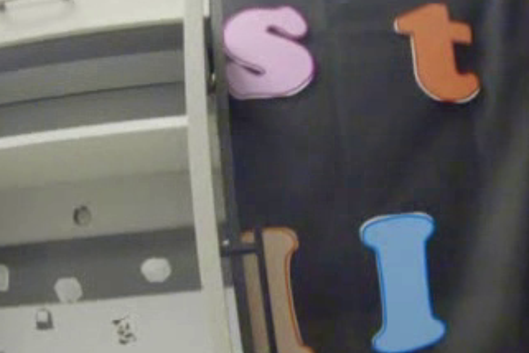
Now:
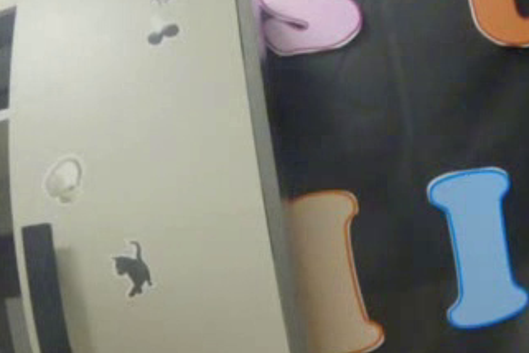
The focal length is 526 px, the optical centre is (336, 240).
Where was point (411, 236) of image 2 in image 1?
[343, 271]
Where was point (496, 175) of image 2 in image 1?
[423, 220]
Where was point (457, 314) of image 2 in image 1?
[380, 342]
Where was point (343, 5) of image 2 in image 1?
[298, 54]
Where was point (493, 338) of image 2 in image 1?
out of view
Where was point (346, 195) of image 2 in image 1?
[288, 231]
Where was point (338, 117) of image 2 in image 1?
[285, 159]
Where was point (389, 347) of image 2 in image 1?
out of view
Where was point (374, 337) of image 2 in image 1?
out of view
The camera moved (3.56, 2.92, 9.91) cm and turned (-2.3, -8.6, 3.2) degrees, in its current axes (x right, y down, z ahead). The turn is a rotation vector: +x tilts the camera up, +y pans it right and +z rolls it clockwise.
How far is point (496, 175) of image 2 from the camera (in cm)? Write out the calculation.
Same point in image 1: (423, 220)
Lens distortion: too large to triangulate
Depth by eye ≈ 90.0 cm
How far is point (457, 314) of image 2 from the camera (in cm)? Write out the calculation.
Same point in image 1: (380, 342)
Lens distortion: too large to triangulate
Depth by eye ≈ 88.6 cm
